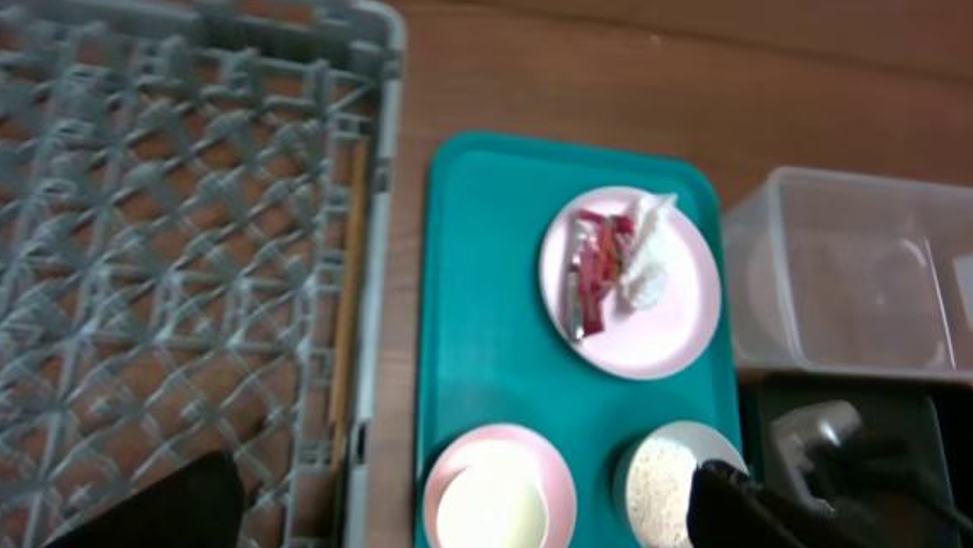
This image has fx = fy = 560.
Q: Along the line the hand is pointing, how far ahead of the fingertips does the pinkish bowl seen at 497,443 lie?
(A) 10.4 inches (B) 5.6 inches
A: (A)
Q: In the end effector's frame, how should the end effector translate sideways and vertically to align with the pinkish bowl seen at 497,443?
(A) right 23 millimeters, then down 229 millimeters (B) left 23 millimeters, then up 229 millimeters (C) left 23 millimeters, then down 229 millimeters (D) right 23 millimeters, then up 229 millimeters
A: (A)
